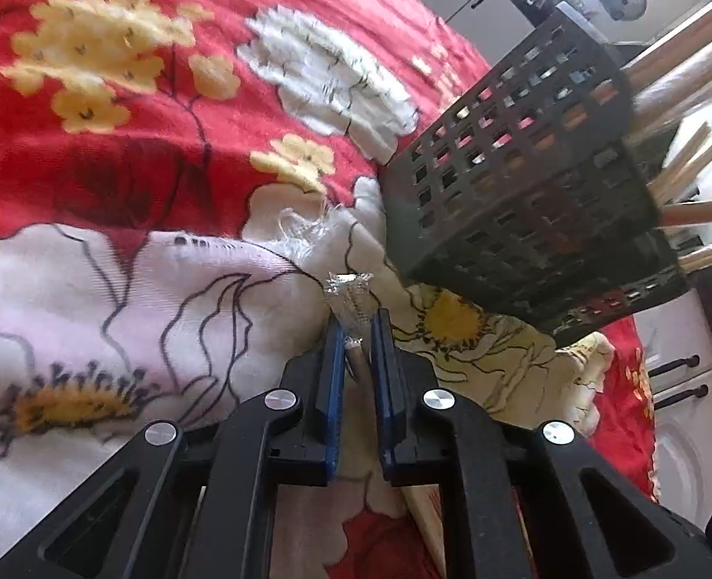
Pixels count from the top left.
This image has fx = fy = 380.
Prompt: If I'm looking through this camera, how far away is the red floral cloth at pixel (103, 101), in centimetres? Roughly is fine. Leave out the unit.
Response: 9

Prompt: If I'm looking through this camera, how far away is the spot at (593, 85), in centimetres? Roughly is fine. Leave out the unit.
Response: 9

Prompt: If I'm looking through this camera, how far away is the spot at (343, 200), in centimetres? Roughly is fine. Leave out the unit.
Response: 15

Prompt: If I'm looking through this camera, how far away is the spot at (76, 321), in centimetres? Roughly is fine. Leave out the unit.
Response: 7

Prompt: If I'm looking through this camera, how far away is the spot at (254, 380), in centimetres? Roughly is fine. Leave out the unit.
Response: 10

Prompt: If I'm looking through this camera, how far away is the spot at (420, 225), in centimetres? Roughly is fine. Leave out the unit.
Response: 15

